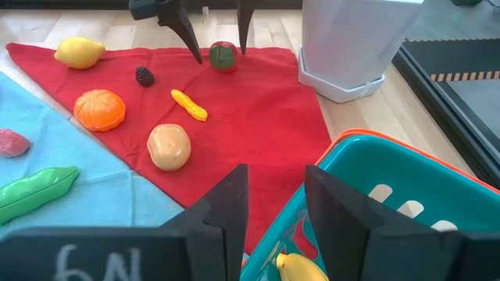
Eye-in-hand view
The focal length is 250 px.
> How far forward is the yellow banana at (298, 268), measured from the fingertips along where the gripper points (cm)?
5.4 cm
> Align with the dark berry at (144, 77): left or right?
left
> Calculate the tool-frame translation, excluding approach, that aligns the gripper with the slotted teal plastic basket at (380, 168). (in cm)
10.0 cm right and 4.2 cm down
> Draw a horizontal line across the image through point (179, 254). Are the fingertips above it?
yes
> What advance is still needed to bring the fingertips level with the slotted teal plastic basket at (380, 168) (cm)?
9.5 cm
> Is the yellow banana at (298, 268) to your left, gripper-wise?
no
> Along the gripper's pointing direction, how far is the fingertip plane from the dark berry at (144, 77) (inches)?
10.0 in
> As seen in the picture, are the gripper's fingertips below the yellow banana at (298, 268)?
no
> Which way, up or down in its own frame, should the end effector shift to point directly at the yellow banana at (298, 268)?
down
